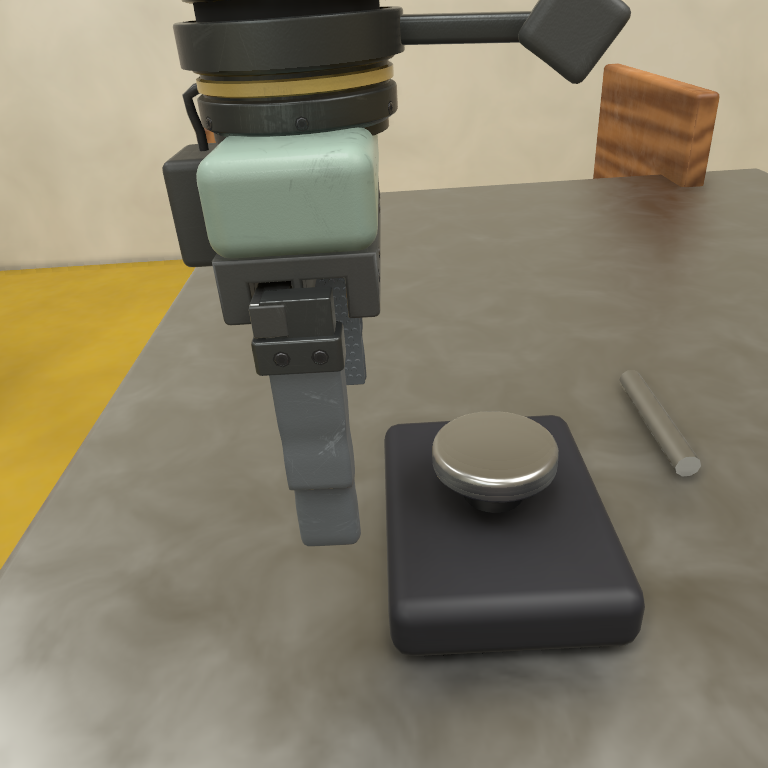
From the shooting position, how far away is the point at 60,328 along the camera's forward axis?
2.574 m

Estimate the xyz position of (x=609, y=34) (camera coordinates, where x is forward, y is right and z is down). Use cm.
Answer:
(18.8, 6.4, -9.9)

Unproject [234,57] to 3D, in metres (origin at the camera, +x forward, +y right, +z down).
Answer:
(0.180, -0.041, -0.088)

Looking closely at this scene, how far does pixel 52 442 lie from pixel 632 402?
1807 mm

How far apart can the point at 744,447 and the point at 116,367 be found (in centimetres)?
215.7

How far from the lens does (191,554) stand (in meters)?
0.390

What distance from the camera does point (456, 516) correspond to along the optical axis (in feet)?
1.155

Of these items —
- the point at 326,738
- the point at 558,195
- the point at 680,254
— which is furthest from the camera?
the point at 558,195

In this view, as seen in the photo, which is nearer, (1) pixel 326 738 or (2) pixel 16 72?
(1) pixel 326 738

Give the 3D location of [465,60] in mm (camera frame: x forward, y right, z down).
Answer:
(2767, 340, -1351)

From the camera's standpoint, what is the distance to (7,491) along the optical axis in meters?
1.708

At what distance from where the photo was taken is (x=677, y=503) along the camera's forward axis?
0.403 meters

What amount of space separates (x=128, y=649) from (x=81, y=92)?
120.23 inches

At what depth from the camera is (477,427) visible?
1.189 ft

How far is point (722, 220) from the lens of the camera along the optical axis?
84.9cm

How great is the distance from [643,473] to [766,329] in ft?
0.843

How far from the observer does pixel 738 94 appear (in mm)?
2849

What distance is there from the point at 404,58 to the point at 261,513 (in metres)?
2.753

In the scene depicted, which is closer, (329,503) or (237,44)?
(237,44)

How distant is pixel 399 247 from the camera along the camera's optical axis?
0.834 m

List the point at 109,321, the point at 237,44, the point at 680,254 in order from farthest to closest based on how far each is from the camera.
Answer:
1. the point at 109,321
2. the point at 680,254
3. the point at 237,44

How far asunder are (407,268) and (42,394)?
5.831ft

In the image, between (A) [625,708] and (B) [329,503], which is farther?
(A) [625,708]
